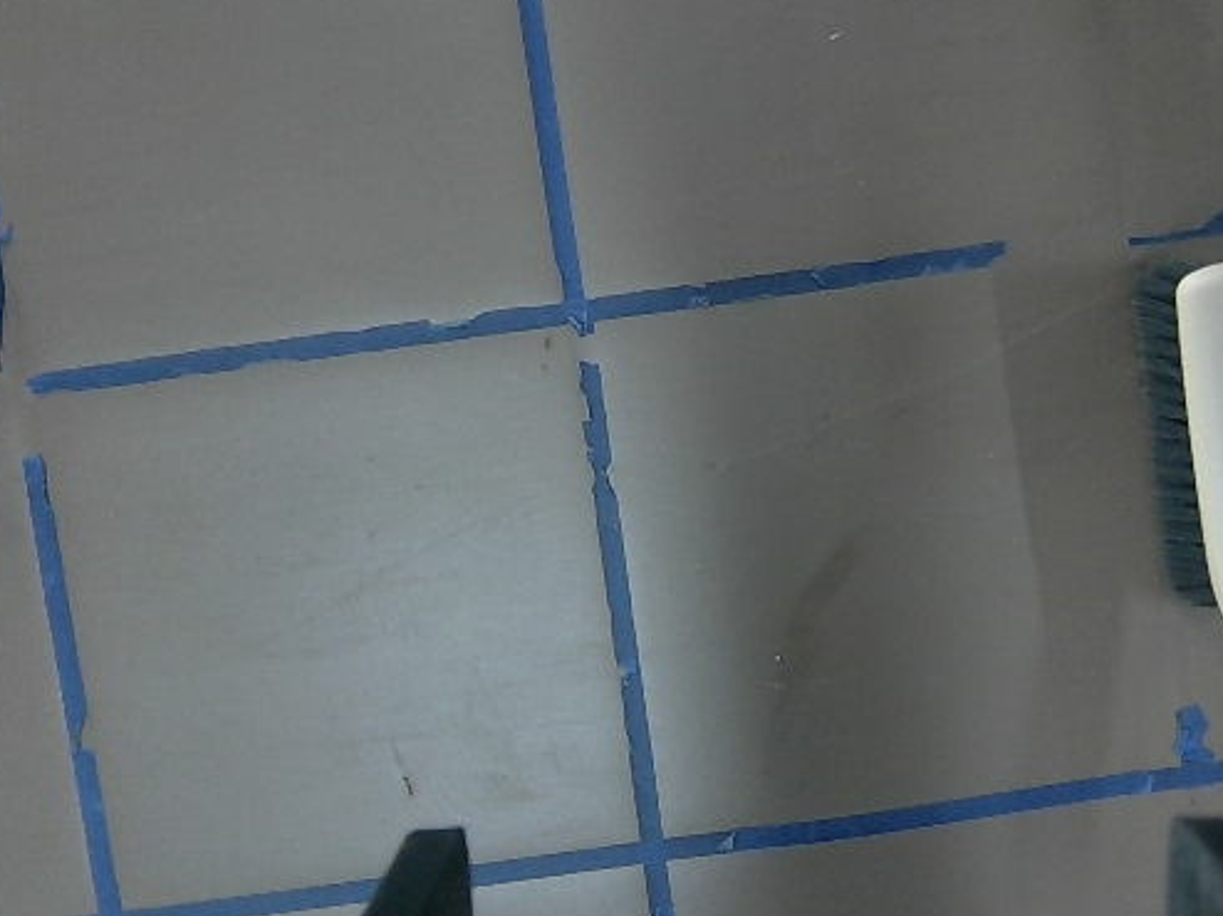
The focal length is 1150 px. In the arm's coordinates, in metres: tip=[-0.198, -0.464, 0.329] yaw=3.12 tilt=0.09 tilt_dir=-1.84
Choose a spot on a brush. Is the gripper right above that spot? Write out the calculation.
Brush: pixel (1206, 320)
Going straight down, the gripper lands at: (741, 556)
Error right in the picture ≈ 0.180 m
Error up in the picture ≈ 0.093 m
Picture right, in the arm's axes = (cos(yaw), sin(yaw)) = (cos(3.12), sin(3.12)) = (-1.000, 0.022)
Picture up, in the arm's axes = (-sin(yaw), cos(yaw)) = (-0.022, -1.000)
Move = error right × picture right + error up × picture up = 0.180 × (-1.000, 0.022) + 0.093 × (-0.022, -1.000) = (-0.182, -0.089) m
New position = tip + move = (-0.198, -0.464) + (-0.182, -0.089) = (-0.380, -0.553) m
Distance to move = √((-0.182)² + (-0.089)²) = 0.203 m
Lined up (within 0.02 m)? 0.203 ≥ 0.02, so no
